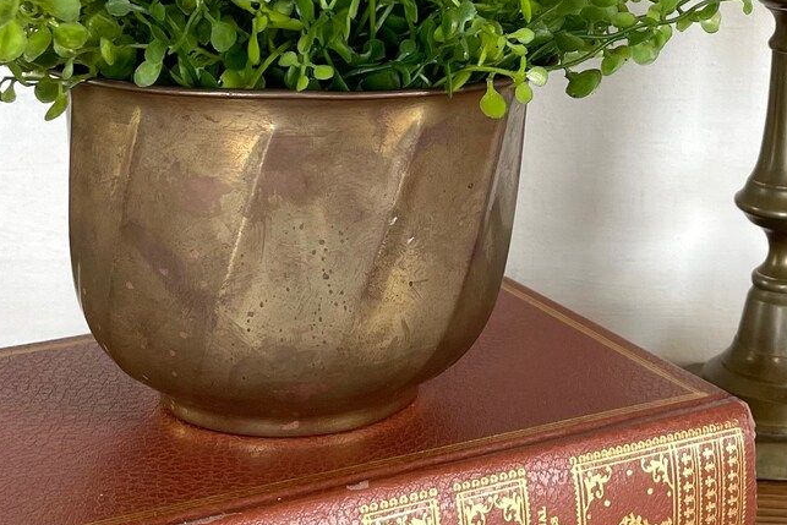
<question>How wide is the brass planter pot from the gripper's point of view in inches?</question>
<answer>around 4.9 in</answer>
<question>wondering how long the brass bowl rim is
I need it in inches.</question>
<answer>around 4.8 in</answer>
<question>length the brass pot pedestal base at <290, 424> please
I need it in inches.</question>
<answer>around 2.9 in</answer>
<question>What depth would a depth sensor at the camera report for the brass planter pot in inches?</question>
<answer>around 23.0 in</answer>
